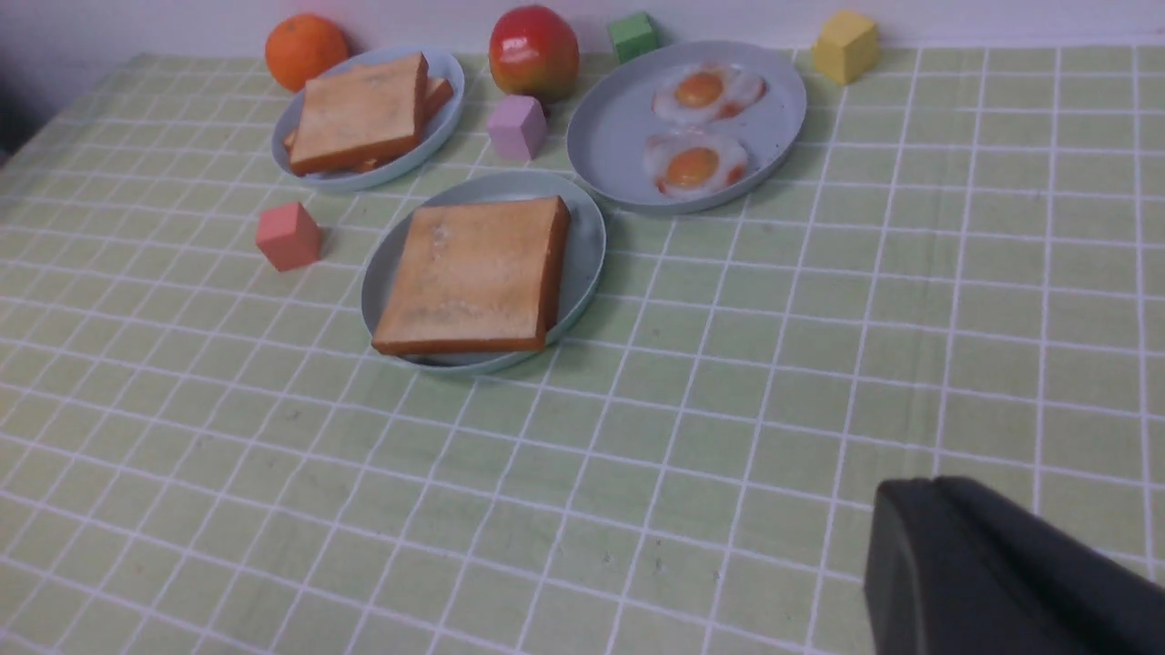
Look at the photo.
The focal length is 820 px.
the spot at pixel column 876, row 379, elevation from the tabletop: 0.0 centimeters
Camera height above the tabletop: 41.9 centimeters
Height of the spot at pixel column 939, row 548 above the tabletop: 32.9 centimeters
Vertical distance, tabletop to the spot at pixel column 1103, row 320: 0.0 centimeters
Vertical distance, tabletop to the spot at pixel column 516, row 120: 3.5 centimeters
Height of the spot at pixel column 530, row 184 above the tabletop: 1.7 centimeters
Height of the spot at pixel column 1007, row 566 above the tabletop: 33.0 centimeters
